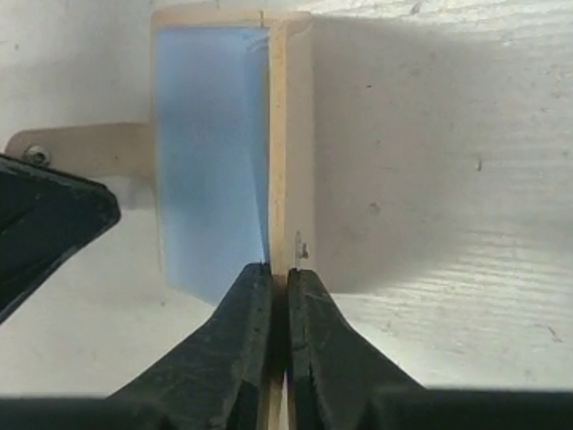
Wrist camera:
Which object has the greater depth, point (88, 81) or point (256, 286)? point (88, 81)
How much distance separates the camera from point (226, 303) (centimetres)? A rough figure will do. 12 centimetres
Give me the range from the camera to point (456, 154). I need it in centimetres. A rough figure will do. 22 centimetres
From the camera, how far is point (383, 368) (centimetres)? A rough figure will do. 9 centimetres
